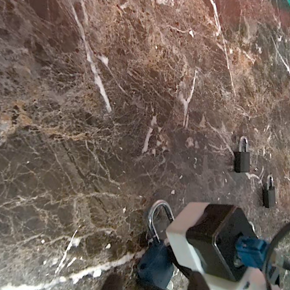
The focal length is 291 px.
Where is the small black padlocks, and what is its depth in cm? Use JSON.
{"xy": [242, 158], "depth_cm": 42.1}
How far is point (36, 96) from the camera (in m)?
0.206
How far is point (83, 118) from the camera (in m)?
0.234
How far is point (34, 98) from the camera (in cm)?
20.5
